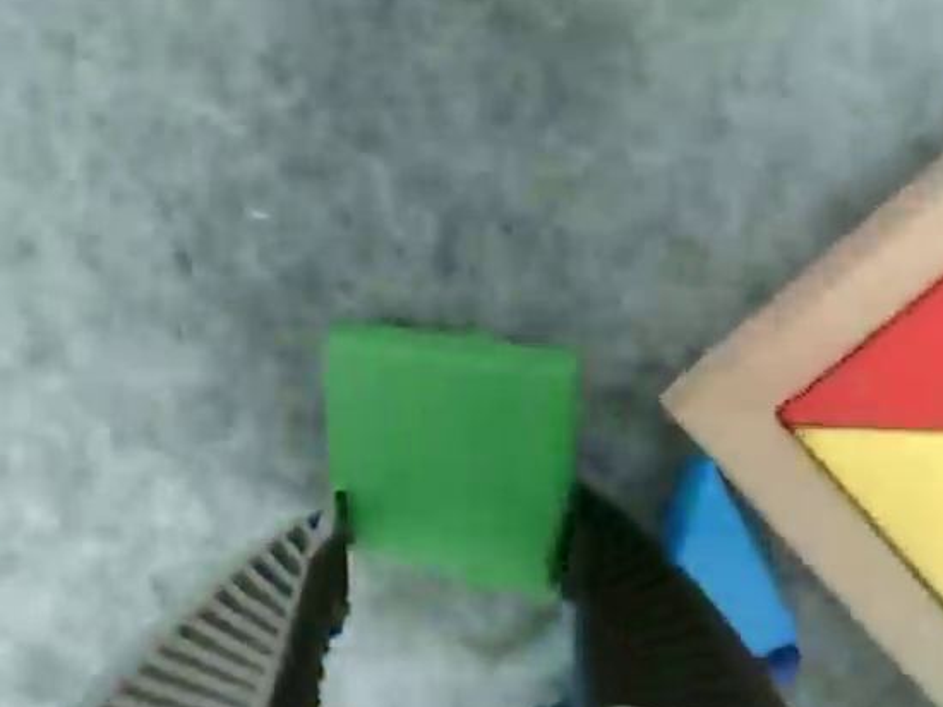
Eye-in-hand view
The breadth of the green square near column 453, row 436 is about thirty-five millimetres.
